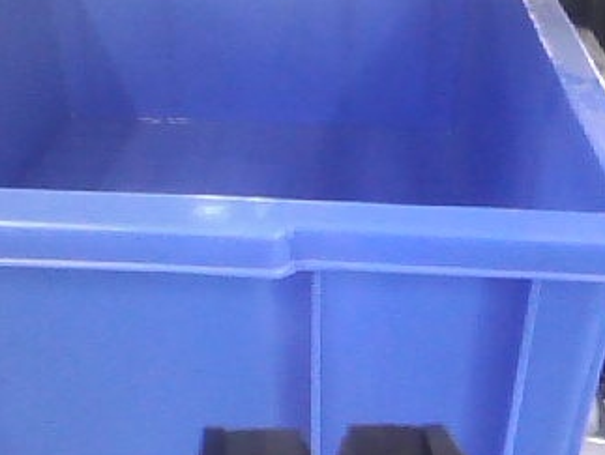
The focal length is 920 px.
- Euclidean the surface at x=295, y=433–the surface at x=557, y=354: 20.6 centimetres
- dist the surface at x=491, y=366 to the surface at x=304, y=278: 7.0 centimetres
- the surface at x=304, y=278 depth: 28.5 centimetres
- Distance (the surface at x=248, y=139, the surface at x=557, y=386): 44.3 centimetres
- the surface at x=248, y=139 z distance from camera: 71.1 centimetres
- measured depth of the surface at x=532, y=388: 30.3 centimetres
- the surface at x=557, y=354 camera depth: 29.6 centimetres
